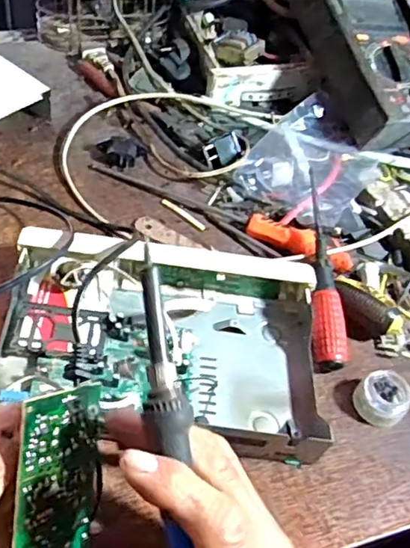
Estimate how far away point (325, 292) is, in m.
0.441
